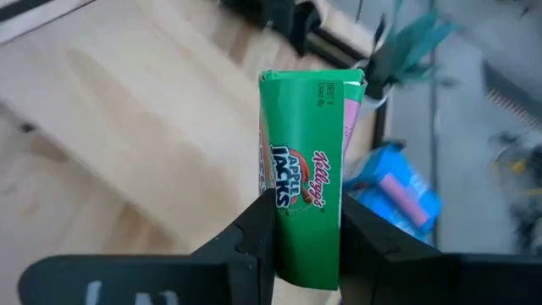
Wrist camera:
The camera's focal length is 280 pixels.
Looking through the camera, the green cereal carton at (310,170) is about 8 centimetres away.
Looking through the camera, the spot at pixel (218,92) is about 31 centimetres away.
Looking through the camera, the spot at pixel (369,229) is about 7 centimetres away.
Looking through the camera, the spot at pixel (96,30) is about 27 centimetres away.
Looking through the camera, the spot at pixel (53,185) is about 35 centimetres away.
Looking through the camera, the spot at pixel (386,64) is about 48 centimetres away.
